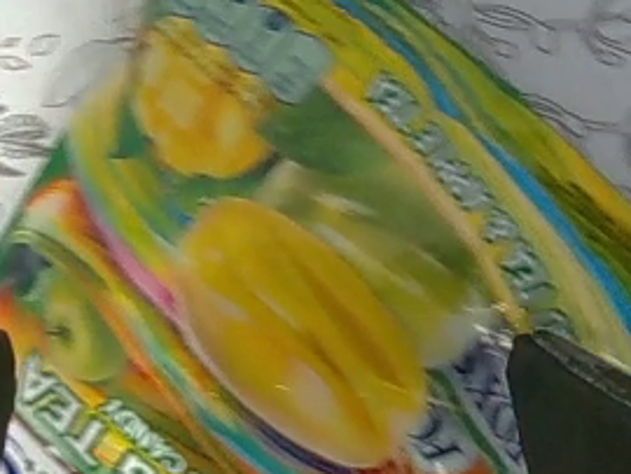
estimated depth of the spot at pixel <143, 152> ... 0.19 m
estimated depth of the spot at pixel <412, 339> ... 0.18 m
estimated depth of the spot at pixel <590, 342> ... 0.18 m
